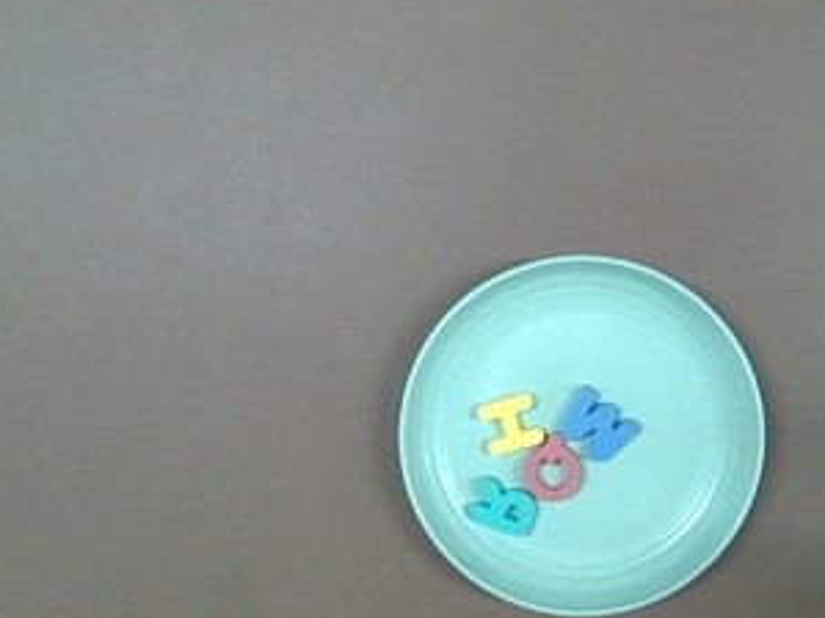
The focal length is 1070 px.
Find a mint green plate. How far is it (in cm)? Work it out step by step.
Position in the image: (550, 329)
Opposite edges: (398, 435), (762, 435)
Size in the image = 762 − 398 = 364 px
Real size ≈ 20.0 cm
Distance from the camera = focal length × real size ÷ size in the image = 1070 × 20.0 ÷ 364 = 58.8 cm
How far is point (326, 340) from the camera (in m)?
0.613
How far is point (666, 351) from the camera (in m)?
0.600
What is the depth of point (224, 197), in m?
0.607
